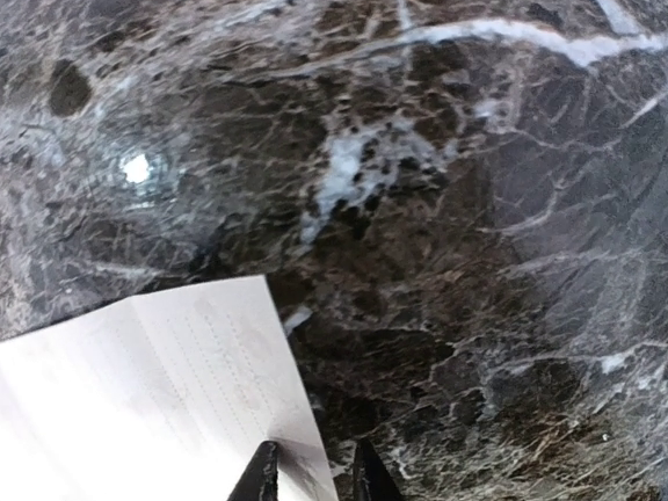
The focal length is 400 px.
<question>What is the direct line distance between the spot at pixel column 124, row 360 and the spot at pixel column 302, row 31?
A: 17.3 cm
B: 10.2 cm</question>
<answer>B</answer>
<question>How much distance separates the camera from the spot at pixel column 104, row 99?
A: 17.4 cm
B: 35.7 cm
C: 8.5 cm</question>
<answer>C</answer>
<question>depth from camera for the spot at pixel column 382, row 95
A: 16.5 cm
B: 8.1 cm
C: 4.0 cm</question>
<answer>B</answer>
